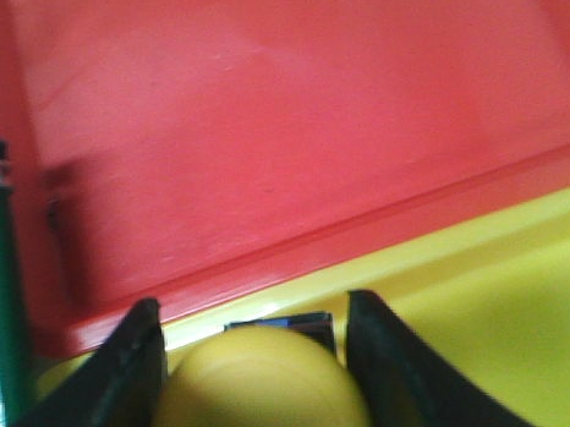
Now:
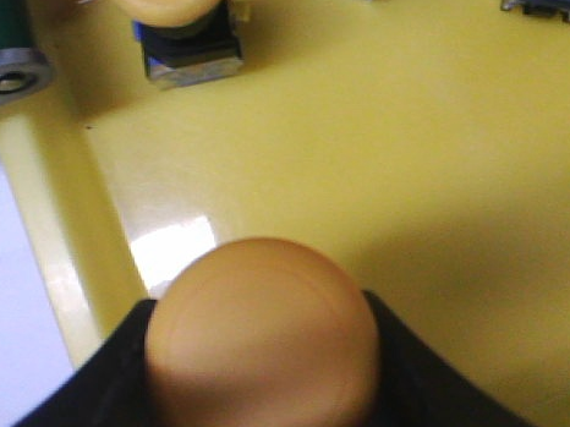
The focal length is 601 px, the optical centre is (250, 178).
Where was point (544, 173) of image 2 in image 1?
out of view
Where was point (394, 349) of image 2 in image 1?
on the gripper
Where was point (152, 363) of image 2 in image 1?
on the gripper
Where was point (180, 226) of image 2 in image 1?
out of view
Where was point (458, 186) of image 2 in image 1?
out of view
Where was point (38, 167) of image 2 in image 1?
out of view
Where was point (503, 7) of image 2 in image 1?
out of view
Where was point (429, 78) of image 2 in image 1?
out of view
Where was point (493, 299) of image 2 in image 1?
out of view
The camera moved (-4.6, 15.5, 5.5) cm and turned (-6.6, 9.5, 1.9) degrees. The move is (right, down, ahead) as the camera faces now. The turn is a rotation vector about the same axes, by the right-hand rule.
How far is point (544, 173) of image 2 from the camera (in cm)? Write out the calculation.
Match in image 1: out of view, so can't triangulate
Depth: about 23.5 cm
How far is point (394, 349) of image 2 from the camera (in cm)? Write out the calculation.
Match in image 1: it moves with the camera, so can't triangulate
Depth: about 9.1 cm
